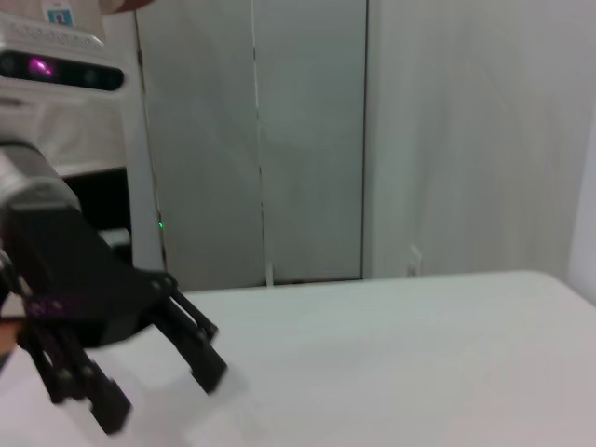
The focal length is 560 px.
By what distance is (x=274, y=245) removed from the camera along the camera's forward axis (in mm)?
2180

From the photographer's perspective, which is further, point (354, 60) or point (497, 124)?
point (354, 60)

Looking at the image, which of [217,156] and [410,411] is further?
[217,156]

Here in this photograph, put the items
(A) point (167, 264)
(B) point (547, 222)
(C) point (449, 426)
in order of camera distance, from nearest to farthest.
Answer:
1. (C) point (449, 426)
2. (B) point (547, 222)
3. (A) point (167, 264)

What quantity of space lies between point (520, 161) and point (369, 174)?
3.321 ft

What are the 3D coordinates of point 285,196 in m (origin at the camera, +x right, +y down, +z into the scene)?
(-0.070, -0.110, 2.103)

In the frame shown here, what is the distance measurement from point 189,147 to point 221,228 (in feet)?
1.09

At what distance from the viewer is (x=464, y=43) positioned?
3.930ft

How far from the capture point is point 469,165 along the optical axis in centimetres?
122.3

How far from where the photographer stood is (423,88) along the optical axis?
1444mm

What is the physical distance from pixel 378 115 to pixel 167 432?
152.3 centimetres

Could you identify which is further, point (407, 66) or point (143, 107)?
point (143, 107)

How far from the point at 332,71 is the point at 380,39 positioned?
0.23 metres

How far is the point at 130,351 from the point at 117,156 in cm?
74.7

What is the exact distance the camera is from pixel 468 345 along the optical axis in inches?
22.41

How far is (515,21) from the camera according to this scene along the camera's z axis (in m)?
0.99

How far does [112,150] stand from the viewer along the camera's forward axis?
3.925 feet

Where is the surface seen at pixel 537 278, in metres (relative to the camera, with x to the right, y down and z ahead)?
(0.293, 0.067, 0.713)

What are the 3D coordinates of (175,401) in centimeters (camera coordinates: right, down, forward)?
(-10.8, 14.9, 47.9)

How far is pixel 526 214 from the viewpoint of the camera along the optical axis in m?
1.01

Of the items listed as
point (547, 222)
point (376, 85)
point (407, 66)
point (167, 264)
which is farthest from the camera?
point (167, 264)

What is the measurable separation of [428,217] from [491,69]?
484 millimetres

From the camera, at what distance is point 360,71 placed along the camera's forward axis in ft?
6.32
